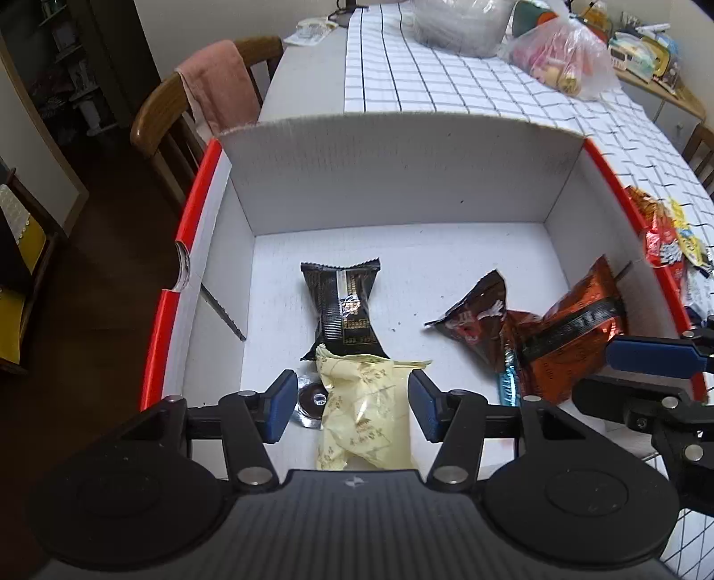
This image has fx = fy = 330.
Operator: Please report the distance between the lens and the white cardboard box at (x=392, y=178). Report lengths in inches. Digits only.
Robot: 9.3
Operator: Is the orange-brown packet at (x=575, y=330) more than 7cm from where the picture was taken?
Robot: Yes
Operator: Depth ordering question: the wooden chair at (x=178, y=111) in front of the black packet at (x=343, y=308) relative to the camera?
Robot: No
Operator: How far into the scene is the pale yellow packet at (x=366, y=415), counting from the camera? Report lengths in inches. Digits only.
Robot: 6.4
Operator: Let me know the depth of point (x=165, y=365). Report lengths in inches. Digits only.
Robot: 4.8
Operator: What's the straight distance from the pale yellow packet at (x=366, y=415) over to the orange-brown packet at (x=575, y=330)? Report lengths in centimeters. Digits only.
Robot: 13.6
